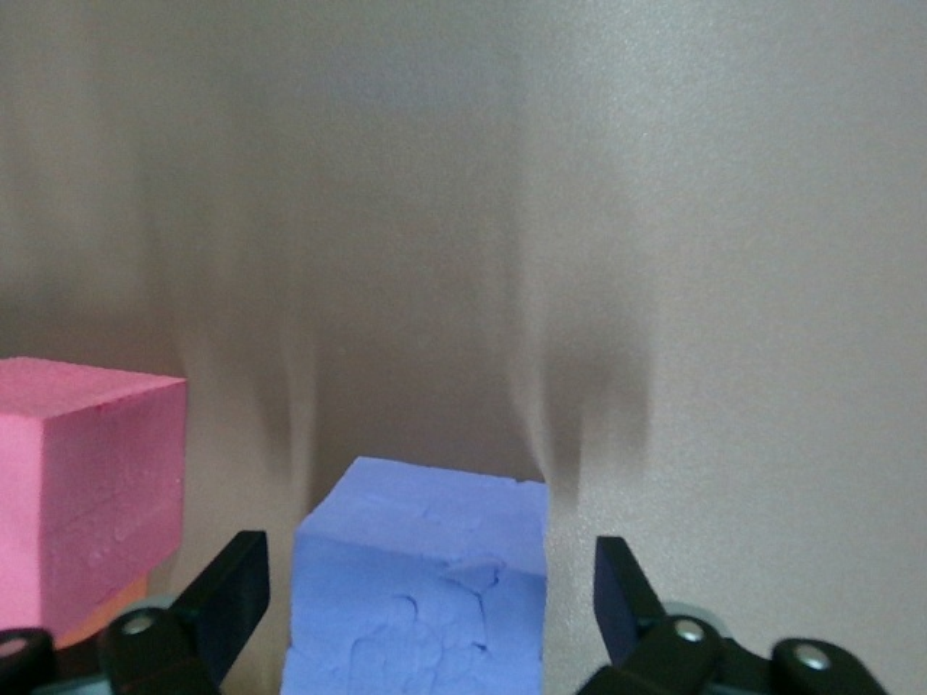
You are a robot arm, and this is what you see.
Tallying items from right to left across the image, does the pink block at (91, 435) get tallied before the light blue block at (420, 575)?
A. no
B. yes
A

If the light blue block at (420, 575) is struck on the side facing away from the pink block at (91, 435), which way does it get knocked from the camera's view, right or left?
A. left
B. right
A

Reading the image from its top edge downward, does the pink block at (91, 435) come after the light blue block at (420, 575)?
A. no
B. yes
A

